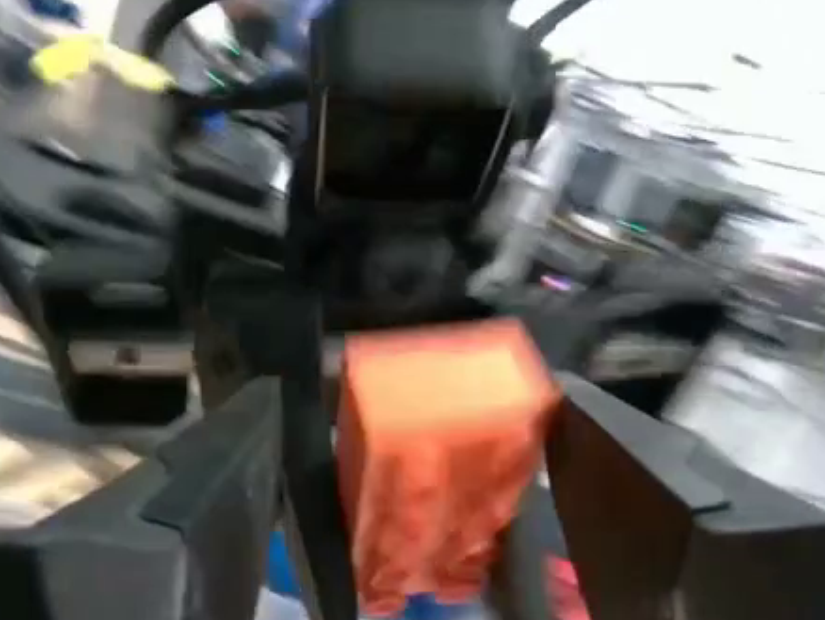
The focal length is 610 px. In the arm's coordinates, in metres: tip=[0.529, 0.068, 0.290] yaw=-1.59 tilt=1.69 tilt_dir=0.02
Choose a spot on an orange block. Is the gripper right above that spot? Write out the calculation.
Orange block: at (449, 389)
Going straight down, the gripper lands at: (399, 403)
Error right in the picture: about 0.005 m
Error up in the picture: about -0.008 m (as if seen from straight overhead; perspective puts the point's pixel above the landing spot)
Picture right, in the arm's axes = (cos(yaw), sin(yaw)) = (cos(-1.59), sin(-1.59)) = (-0.019, -1.000)
Picture up, in the arm's axes = (-sin(yaw), cos(yaw)) = (1.000, -0.019)
Move = error right * picture right + error up * picture up = 0.005 * (-0.019, -1.000) + (-0.008) * (1.000, -0.019) = (-0.008, -0.005) m
Target = tip + move = (0.529, 0.068) + (-0.008, -0.005) = (0.521, 0.063) m
Distance to move = sqrt((-0.008)^2 + (-0.005)^2) = 0.009 m
Lined up (within 0.02 m)? 0.009 < 0.02, so yes
